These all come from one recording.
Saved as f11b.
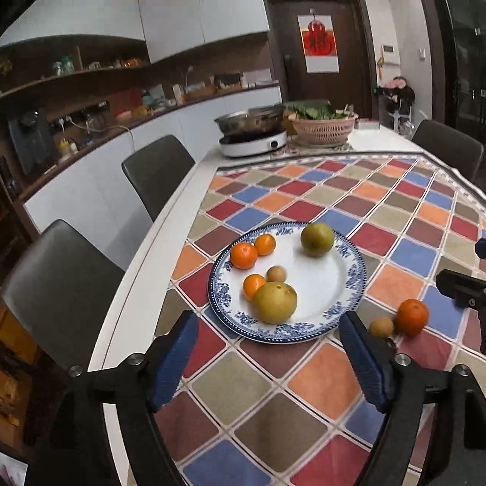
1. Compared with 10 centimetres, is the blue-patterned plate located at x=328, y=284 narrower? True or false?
False.
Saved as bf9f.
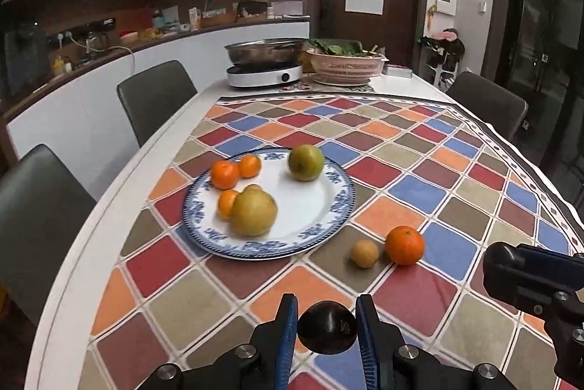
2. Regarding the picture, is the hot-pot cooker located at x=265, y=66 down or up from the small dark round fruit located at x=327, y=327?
up
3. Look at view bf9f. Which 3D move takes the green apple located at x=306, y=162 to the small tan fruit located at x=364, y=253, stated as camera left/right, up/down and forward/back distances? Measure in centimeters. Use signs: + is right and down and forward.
[+6.1, +10.8, -8.0]
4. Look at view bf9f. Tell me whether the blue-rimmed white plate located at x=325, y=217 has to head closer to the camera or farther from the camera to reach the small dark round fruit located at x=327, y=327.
closer
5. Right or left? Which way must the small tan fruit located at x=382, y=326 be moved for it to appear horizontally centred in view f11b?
left
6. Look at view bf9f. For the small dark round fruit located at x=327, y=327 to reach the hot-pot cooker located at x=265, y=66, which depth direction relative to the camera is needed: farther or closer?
farther
